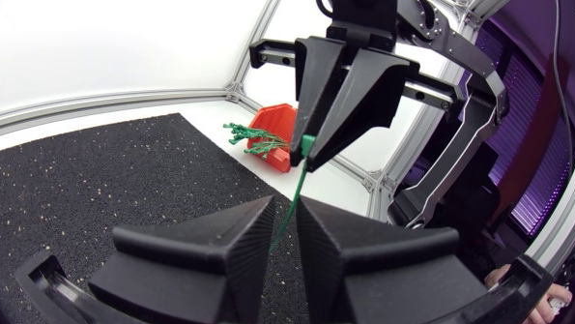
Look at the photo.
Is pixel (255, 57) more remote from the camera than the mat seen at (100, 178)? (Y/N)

N.

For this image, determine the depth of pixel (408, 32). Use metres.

~0.173 m.

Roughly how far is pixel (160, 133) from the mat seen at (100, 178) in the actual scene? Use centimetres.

~21.1 cm.

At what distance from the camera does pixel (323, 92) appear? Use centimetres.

~9.9 cm.

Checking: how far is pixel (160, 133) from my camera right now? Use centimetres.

~45.3 cm.

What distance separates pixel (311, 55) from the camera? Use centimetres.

~11.2 cm.

